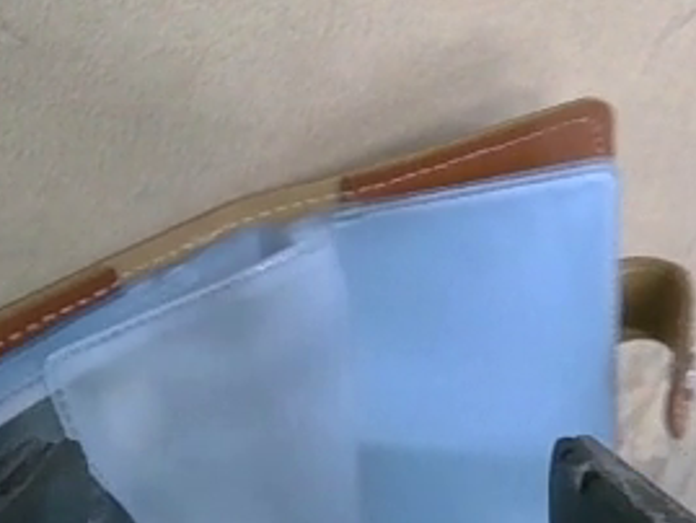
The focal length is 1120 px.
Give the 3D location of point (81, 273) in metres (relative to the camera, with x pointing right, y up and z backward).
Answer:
(-0.041, -0.002, -0.172)

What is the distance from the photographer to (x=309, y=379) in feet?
0.630

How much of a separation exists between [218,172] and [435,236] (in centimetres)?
4.4

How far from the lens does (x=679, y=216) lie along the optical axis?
0.292 meters

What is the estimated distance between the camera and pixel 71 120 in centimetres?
16.4

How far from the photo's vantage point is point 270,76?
186mm

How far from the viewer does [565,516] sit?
5.60 inches

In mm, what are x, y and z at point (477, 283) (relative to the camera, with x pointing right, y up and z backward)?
(25, -4, -213)

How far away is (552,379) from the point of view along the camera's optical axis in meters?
0.228

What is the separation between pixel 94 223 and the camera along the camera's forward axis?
17.1 cm

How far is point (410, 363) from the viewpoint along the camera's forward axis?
0.681 feet

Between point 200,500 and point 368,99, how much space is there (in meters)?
0.077

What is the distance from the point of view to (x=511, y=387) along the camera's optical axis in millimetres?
222

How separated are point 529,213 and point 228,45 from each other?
0.231ft

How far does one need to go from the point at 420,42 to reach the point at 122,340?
81mm

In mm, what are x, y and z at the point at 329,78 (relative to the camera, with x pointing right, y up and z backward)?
(-3, 32, -196)
